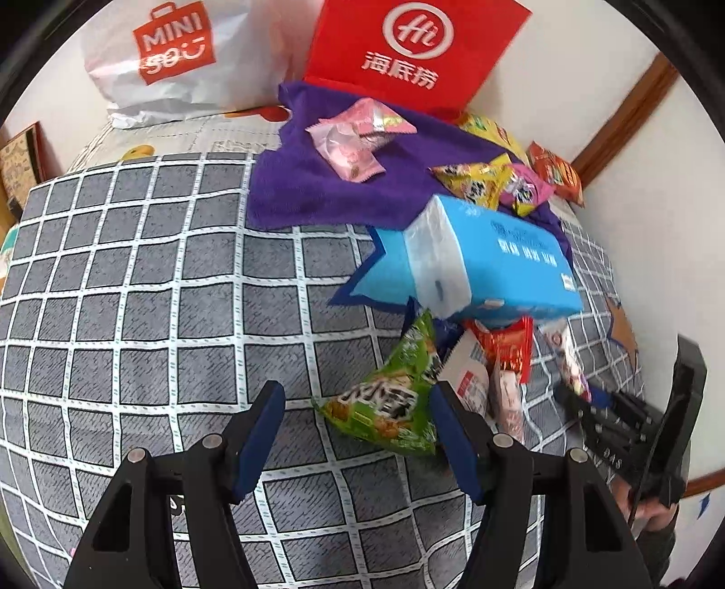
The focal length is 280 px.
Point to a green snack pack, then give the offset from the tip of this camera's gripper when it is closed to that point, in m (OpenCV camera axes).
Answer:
(390, 399), offset (0.015, 0.003, -0.010)

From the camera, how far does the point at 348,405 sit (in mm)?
125

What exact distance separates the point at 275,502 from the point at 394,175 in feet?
0.95

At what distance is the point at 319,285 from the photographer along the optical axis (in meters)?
0.18

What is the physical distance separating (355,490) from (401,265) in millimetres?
161

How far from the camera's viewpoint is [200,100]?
21.0 cm

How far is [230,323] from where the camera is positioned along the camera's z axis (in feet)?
0.50

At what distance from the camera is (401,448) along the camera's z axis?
4.56 inches

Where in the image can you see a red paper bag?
(408, 50)

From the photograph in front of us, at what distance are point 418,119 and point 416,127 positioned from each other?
0.01 meters

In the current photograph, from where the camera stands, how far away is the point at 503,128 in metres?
0.39

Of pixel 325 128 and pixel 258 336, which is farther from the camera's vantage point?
pixel 325 128

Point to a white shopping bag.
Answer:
(172, 59)

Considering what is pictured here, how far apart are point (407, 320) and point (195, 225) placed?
164mm

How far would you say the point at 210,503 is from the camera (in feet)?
0.16

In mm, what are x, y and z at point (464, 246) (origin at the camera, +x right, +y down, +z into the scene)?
(67, -43, 162)

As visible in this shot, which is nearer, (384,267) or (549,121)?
(384,267)

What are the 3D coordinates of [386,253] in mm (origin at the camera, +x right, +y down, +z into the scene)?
(23, -48, 214)

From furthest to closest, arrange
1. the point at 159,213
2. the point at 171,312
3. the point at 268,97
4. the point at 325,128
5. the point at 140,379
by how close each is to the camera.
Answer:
the point at 268,97 > the point at 325,128 > the point at 159,213 > the point at 171,312 > the point at 140,379

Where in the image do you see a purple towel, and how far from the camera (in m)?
(317, 190), 0.175 m

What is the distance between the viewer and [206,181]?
185 millimetres
